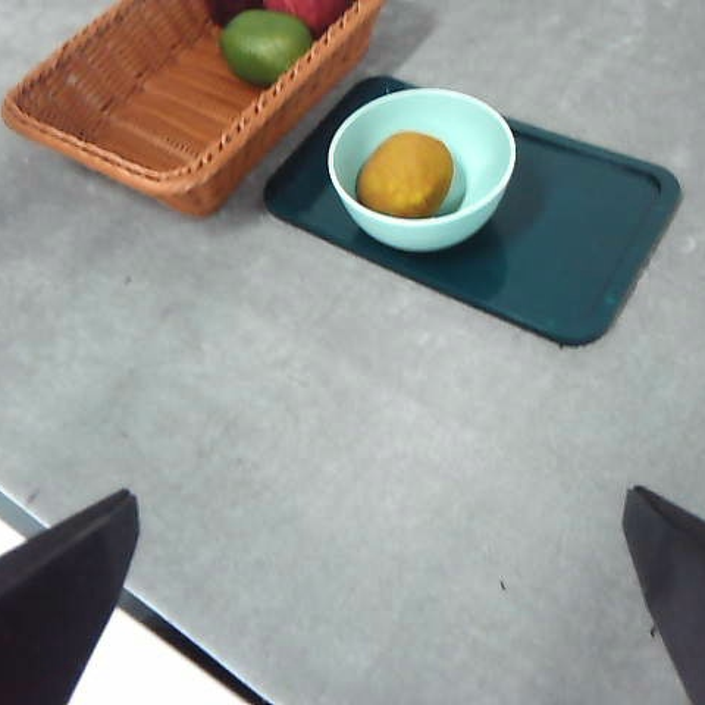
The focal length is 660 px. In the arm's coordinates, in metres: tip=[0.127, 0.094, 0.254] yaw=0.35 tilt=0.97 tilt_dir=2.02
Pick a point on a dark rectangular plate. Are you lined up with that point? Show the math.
Dark rectangular plate: at (575, 237)
Spot straight below the gripper: (450, 688)
Gap right in the picture ≈ 0.099 m
Gap up in the picture ≈ 0.271 m
Picture right, in the arm's axes = (cos(yaw), sin(yaw)) = (cos(0.35), sin(0.35)) = (0.939, 0.343)
Picture up, in the arm's axes = (-sin(yaw), cos(yaw)) = (-0.343, 0.939)
Move = gap right × picture right + gap up × picture up = 0.099 × (0.939, 0.343) + 0.271 × (-0.343, 0.939) = (0.000, 0.288) m
Target = tip + move = (0.127, 0.094) + (0.000, 0.288) = (0.127, 0.382) m
Length of the move = √(0.000² + 0.288²) = 0.288 m
Lined up (within 0.02 m)? 0.288 ≥ 0.02, so no
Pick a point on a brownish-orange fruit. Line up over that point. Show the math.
Brownish-orange fruit: at (406, 175)
Spot straight below the gripper: (450, 688)
Gap right in the picture ≈ -0.011 m
Gap up in the picture ≈ 0.291 m
Picture right, in the arm's axes = (cos(yaw), sin(yaw)) = (cos(0.35), sin(0.35)) = (0.939, 0.343)
Picture up, in the arm's axes = (-sin(yaw), cos(yaw)) = (-0.343, 0.939)
Move = gap right × picture right + gap up × picture up = -0.011 × (0.939, 0.343) + 0.291 × (-0.343, 0.939) = (-0.110, 0.269) m
Target = tip + move = (0.127, 0.094) + (-0.110, 0.269) = (0.017, 0.363) m
Length of the move = √((-0.110)² + 0.269²) = 0.291 m
Lined up before the move (within 0.02 m)? 0.291 ≥ 0.02, so no
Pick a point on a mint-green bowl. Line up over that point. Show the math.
Mint-green bowl: at (479, 140)
Spot straight below the gripper: (450, 688)
Gap right in the picture ≈ 0.039 m
Gap up in the picture ≈ 0.329 m
Picture right, in the arm's axes = (cos(yaw), sin(yaw)) = (cos(0.35), sin(0.35)) = (0.939, 0.343)
Picture up, in the arm's axes = (-sin(yaw), cos(yaw)) = (-0.343, 0.939)
Move = gap right × picture right + gap up × picture up = 0.039 × (0.939, 0.343) + 0.329 × (-0.343, 0.939) = (-0.076, 0.322) m
Target = tip + move = (0.127, 0.094) + (-0.076, 0.322) = (0.051, 0.416) m
Length of the move = √((-0.076)² + 0.322²) = 0.331 m
Lined up before the move (within 0.02 m)? 0.331 ≥ 0.02, so no
